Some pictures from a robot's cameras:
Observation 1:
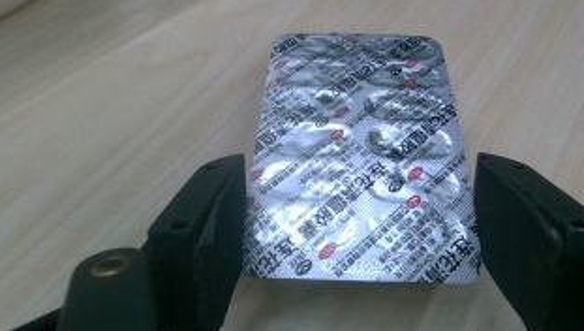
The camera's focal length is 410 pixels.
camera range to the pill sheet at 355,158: 9.7 centimeters
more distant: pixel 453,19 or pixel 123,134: pixel 453,19
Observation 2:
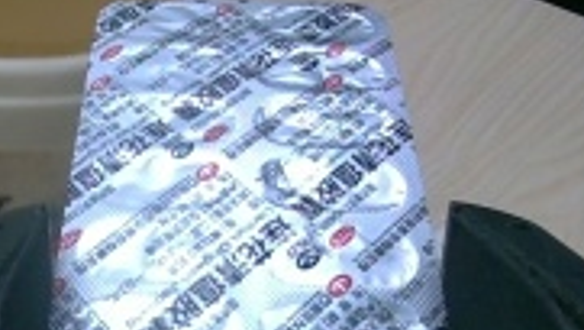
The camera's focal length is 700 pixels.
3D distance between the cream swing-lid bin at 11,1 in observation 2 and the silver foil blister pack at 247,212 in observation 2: 14.6 centimeters
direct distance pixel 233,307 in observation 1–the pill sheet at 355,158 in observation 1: 5.0 centimeters
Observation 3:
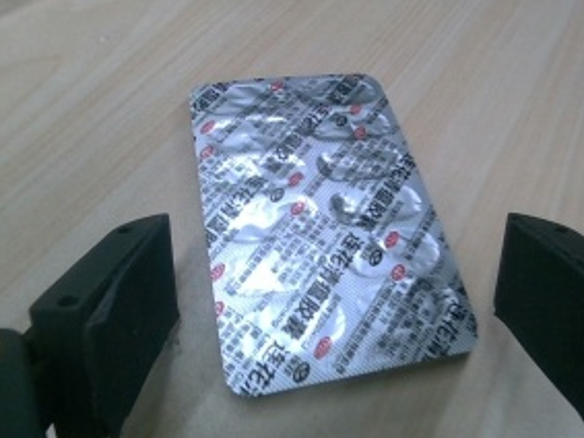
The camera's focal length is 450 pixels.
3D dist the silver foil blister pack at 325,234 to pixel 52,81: 9.5 centimeters
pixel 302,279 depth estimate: 10.3 centimeters
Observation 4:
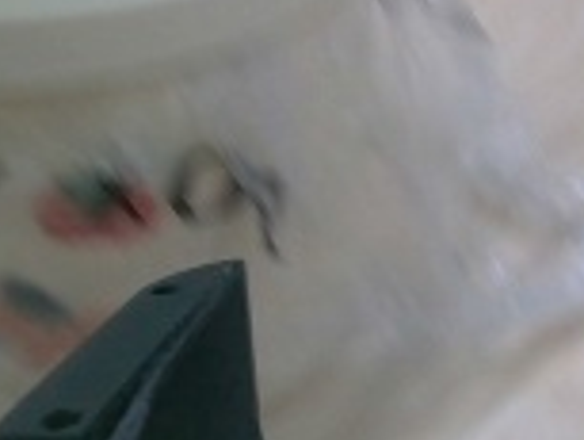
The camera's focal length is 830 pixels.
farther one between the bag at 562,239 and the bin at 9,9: the bag
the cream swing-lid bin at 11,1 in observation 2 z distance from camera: 21.3 centimeters
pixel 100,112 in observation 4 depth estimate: 14.8 centimeters
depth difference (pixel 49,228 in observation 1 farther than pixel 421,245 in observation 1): 3.4 centimeters
